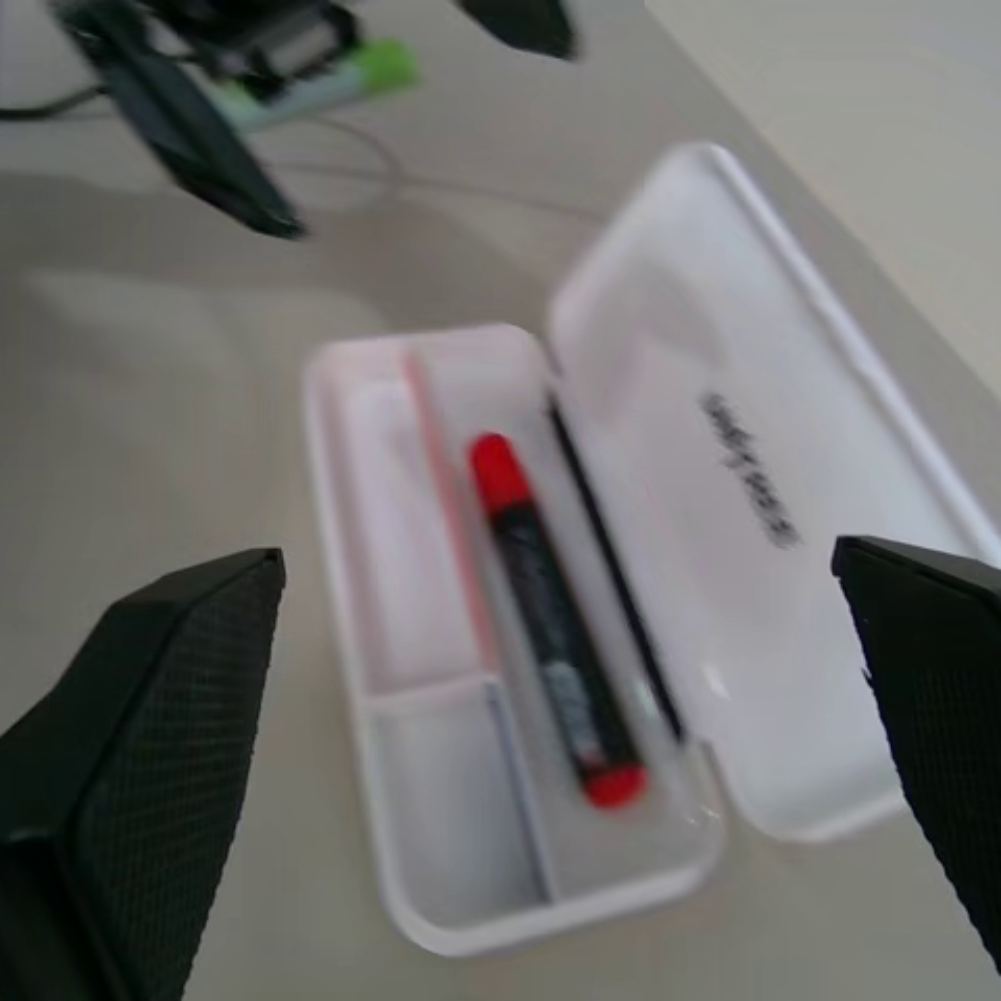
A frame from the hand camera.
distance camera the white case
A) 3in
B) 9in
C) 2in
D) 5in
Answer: B
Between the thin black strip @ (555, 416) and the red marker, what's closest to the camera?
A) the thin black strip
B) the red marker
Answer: B
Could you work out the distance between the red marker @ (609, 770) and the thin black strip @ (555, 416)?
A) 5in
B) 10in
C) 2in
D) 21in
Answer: A
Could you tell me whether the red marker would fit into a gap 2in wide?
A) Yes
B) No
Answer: A
